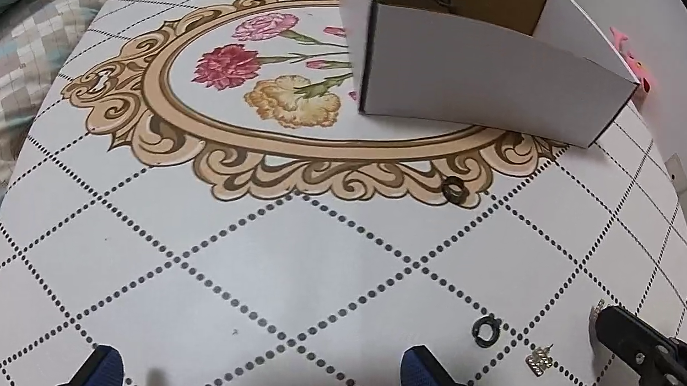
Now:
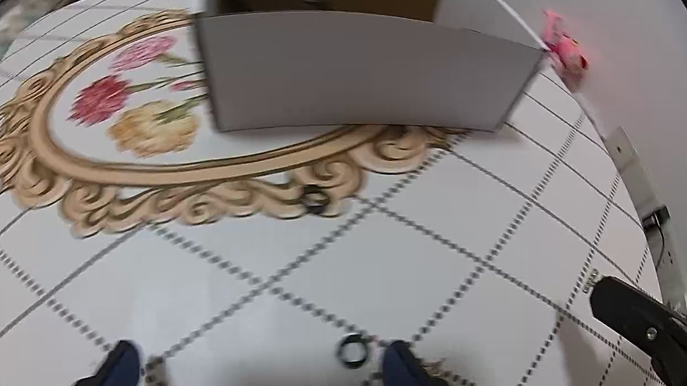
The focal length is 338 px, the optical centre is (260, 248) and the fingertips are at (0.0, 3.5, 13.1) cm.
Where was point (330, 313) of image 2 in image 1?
[467, 296]
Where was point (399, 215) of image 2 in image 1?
[519, 213]
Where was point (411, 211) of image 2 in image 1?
[528, 212]
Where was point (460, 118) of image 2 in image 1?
[562, 133]
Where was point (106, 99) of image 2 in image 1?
[234, 66]
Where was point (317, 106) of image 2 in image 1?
[453, 104]
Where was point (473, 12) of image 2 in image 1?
[575, 37]
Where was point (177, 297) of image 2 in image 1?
[333, 268]
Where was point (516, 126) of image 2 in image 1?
[603, 147]
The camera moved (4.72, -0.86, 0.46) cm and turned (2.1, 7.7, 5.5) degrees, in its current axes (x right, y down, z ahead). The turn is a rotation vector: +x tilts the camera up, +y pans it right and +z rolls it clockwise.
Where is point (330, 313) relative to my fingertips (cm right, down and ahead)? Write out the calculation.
In image 1: (467, 296)
Lens distortion: too large to triangulate
Depth ≈ 13.2 cm
Right of the camera = (x - centre x) * depth / focal length = (330 - 260) * 13.2 / 338 = 2.7 cm
Down from the camera = (y - centre y) * depth / focal length = (313 - 248) * 13.2 / 338 = 2.5 cm
Offset = (right, down, depth) - fingertips = (2.7, 2.5, 13.2) - (0.0, 3.5, 13.1) = (2.7, -1.0, 0.1) cm
Would closing now pinch that exact spot? maybe
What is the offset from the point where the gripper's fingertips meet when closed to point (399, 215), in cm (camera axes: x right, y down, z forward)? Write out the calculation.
In image 1: (519, 213)
Lens distortion: too large to triangulate
Depth ≈ 14.8 cm
Right of the camera ≈ 6.5 cm
Down from the camera ≈ -1.6 cm
Offset = (right, down, depth) - fingertips = (6.5, -1.6, 14.8) - (0.0, 3.5, 13.1) = (6.5, -5.1, 1.7) cm
Would closing now pinch that exact spot? no
